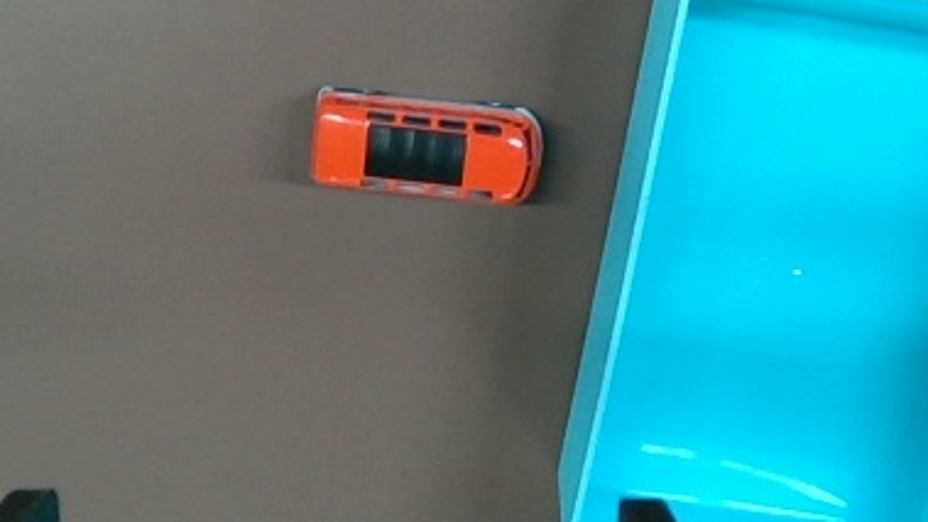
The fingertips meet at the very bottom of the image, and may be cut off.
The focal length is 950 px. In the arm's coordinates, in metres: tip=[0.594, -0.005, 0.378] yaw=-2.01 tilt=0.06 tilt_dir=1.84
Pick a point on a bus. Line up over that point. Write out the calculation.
Bus: at (424, 145)
Going straight down, the gripper lands at: (412, 186)
Gap right in the image: about 0.007 m
Gap up in the image: about 0.022 m
Image right, in the arm's axes = (cos(yaw), sin(yaw)) = (cos(-2.01), sin(-2.01)) = (-0.425, -0.905)
Image up, in the arm's axes = (-sin(yaw), cos(yaw)) = (0.905, -0.425)
Move = gap right * image right + gap up * image up = 0.007 * (-0.425, -0.905) + 0.022 * (0.905, -0.425) = (0.017, -0.016) m
New position = tip + move = (0.594, -0.005) + (0.017, -0.016) = (0.611, -0.021) m
Distance to move = sqrt(0.017^2 + (-0.016)^2) = 0.023 m
Lined up before moving (within 0.02 m)? 0.023 >= 0.02, so no
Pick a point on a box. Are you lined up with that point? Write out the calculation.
Box: at (613, 314)
Going straight down, the gripper lands at: (412, 186)
Gap right in the image: about 0.097 m
Gap up in the image: about -0.055 m
Image right, in the arm's axes = (cos(yaw), sin(yaw)) = (cos(-2.01), sin(-2.01)) = (-0.425, -0.905)
Image up, in the arm's axes = (-sin(yaw), cos(yaw)) = (0.905, -0.425)
Move = gap right * image right + gap up * image up = 0.097 * (-0.425, -0.905) + (-0.055) * (0.905, -0.425) = (-0.091, -0.064) m
New position = tip + move = (0.594, -0.005) + (-0.091, -0.064) = (0.503, -0.069) m
Distance to move = sqrt((-0.091)^2 + (-0.064)^2) = 0.111 m
Lined up (within 0.02 m)? 0.111 >= 0.02, so no
